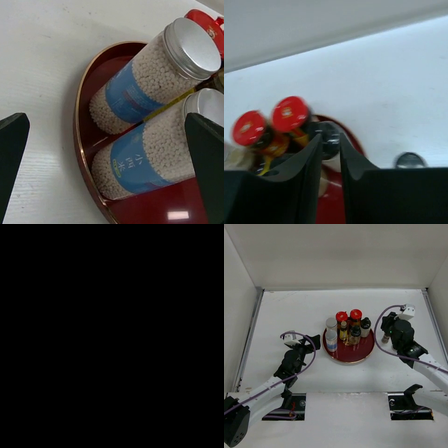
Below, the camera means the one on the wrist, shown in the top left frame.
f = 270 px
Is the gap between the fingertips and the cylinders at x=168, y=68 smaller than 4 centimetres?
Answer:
no
